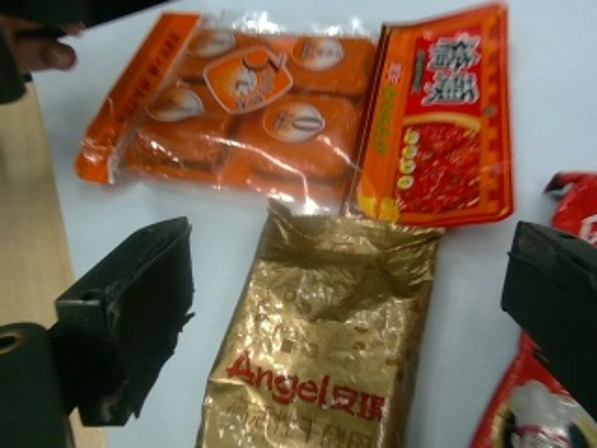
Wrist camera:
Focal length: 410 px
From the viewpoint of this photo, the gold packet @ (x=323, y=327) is 17 cm away.
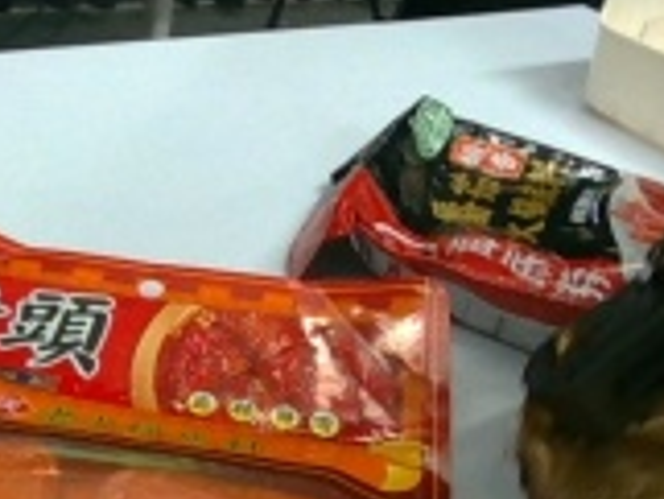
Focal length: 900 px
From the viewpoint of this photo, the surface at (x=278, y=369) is 26 cm away.
